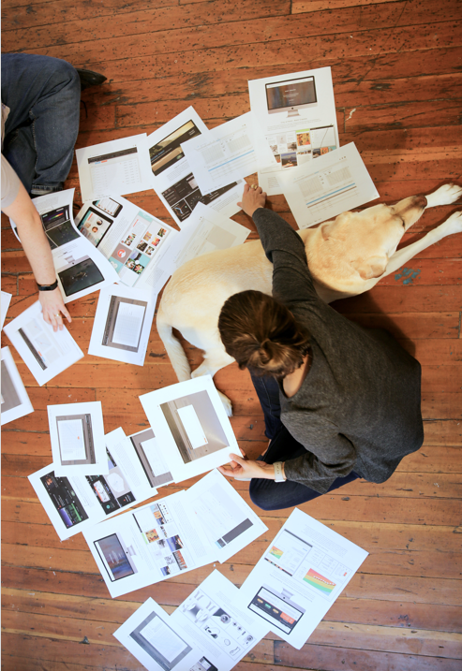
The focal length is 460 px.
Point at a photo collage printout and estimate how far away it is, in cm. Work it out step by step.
Location: (291, 123)
Edges: (268, 195), (309, 70)
Size in pixels = sqrt((309 - 268)**2 + (195 - 70)**2) = 132 px
True size ~ 33.1 cm
Distance = focal length * true size / size in pixels = 460 * 33.1 / 132 = 115.3 cm
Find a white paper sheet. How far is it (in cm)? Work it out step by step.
Location: (299, 577)
Edges: (267, 624), (331, 529)
Size in pixels = sqrt((331 - 267)**2 + (624 - 529)**2) = 115 px
True size ~ 28.2 cm
Distance = focal length * true size / size in pixels = 460 * 28.2 / 115 = 112.8 cm
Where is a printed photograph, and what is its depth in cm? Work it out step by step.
Location: (194, 426)
Edges: (180, 398), (208, 454)
Size in pixels = sqrt((208 - 180)**2 + (454 - 398)**2) = 63 px
True size ~ 15.9 cm
Distance = focal length * true size / size in pixels = 460 * 15.9 / 63 = 116.1 cm
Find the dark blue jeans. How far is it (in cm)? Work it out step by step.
Location: (281, 454)
Edges: (263, 377), (291, 506)
Size in pixels = sqrt((291 - 263)**2 + (506 - 377)**2) = 132 px
True size ~ 31.2 cm
Distance = focal length * true size / size in pixels = 460 * 31.2 / 132 = 108.7 cm
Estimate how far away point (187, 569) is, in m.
1.165
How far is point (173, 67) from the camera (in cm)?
120.5
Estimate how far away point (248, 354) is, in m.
0.699
